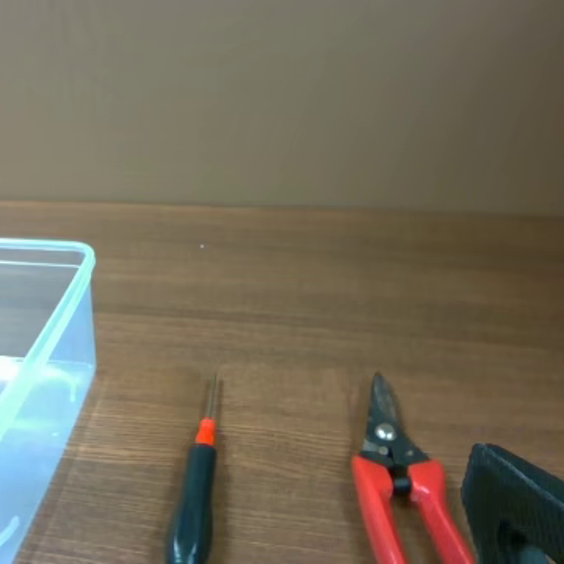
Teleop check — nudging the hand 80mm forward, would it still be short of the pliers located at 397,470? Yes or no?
Yes.
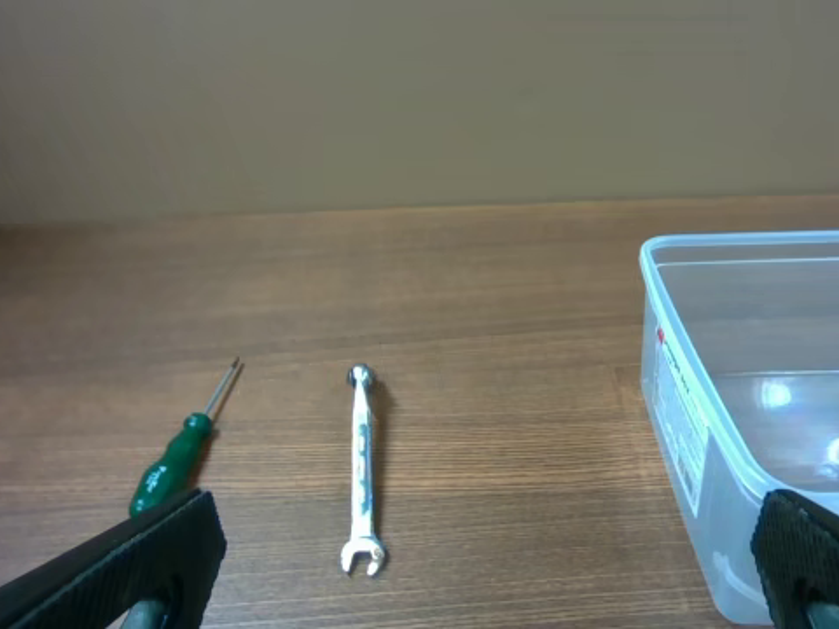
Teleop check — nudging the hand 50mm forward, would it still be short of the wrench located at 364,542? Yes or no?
Yes.
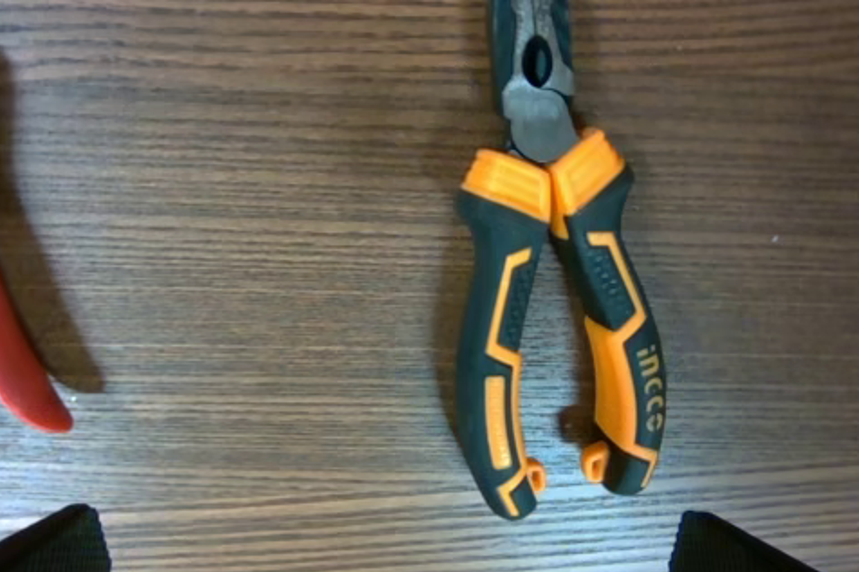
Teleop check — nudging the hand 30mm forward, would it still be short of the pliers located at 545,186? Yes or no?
Yes.
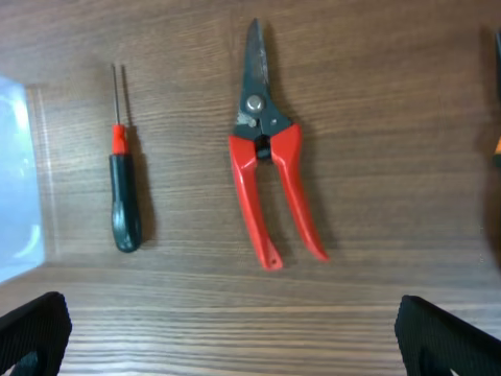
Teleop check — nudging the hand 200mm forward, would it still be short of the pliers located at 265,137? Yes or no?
No.
